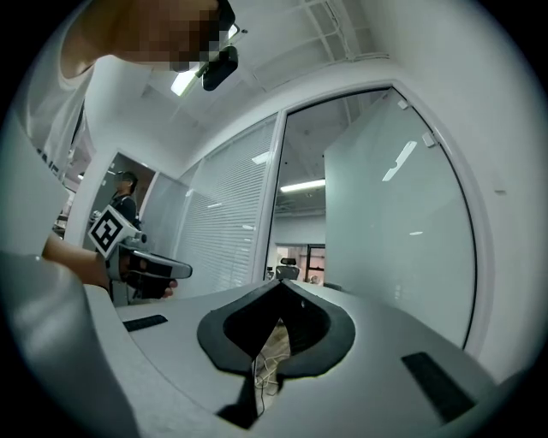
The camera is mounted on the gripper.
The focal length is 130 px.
3D dist pixel column 202, row 251 to pixel column 229, row 264 - 32.0 cm.
camera distance difference pixel column 271, row 124 vs pixel column 230, row 250 - 26.9 cm.
more distant: pixel column 260, row 251 or pixel column 202, row 251 - Pixel column 202, row 251.
